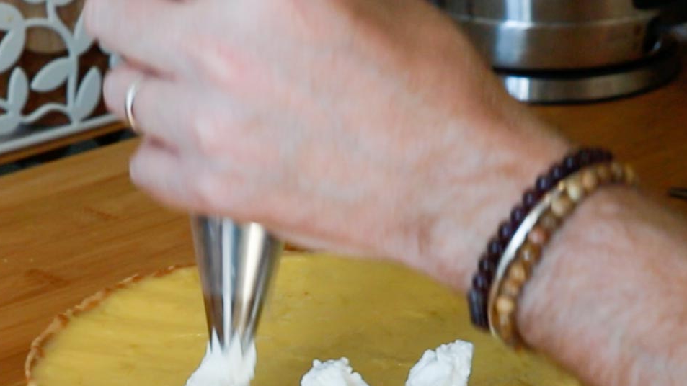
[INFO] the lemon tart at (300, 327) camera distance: 104 cm
